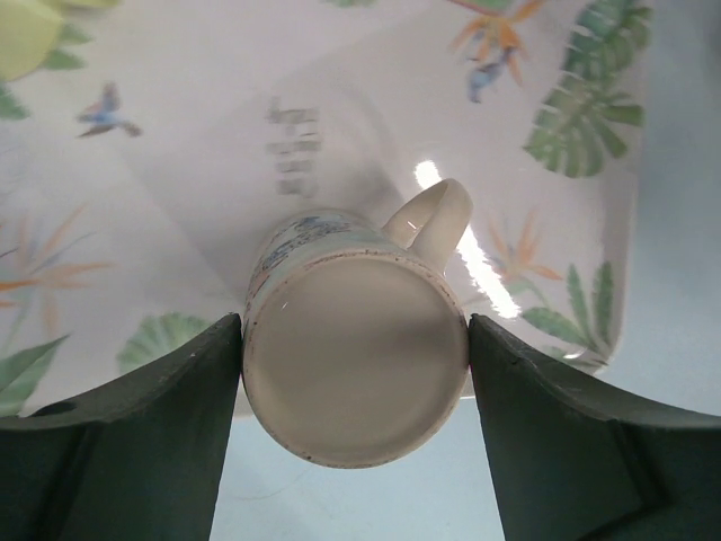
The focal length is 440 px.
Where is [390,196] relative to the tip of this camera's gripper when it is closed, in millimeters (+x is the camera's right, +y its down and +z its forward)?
(18, -66, 129)

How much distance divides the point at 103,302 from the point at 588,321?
1.079ft

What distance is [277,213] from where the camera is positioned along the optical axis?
0.869ft

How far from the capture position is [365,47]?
0.26 metres

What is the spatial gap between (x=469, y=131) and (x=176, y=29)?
182 mm

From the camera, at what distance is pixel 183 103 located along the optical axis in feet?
0.81

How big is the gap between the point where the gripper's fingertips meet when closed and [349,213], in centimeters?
13.7

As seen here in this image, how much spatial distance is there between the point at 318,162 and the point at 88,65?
13.2cm

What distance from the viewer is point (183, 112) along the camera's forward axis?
0.808ft

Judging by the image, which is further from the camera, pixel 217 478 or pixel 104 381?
pixel 104 381

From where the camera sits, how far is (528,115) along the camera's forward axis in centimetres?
29.4

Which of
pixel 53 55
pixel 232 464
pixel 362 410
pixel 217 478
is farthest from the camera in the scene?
pixel 232 464

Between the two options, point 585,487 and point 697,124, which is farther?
point 697,124

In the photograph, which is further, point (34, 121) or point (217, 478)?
point (34, 121)

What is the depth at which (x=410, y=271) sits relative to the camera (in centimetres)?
13.1

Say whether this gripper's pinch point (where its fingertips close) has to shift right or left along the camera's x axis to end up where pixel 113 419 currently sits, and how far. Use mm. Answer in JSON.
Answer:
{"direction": "left", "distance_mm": 37}

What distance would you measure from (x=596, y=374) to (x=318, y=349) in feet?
0.95

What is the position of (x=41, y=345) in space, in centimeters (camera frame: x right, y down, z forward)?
(-18.5, 4.1, 24.9)

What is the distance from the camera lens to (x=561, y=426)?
0.08m

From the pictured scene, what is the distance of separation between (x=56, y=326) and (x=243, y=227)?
0.392ft

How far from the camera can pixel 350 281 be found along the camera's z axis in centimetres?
12.9

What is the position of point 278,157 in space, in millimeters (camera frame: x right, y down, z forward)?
(-51, -69, 260)

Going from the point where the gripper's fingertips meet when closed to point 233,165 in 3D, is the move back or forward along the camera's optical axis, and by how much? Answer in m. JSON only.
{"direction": "forward", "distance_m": 0.106}

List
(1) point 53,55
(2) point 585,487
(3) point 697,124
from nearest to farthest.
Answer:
(2) point 585,487, (1) point 53,55, (3) point 697,124

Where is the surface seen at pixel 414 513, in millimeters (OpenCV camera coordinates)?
(36, 176, 321)

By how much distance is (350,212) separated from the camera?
0.28m

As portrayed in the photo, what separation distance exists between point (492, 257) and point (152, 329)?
222 mm
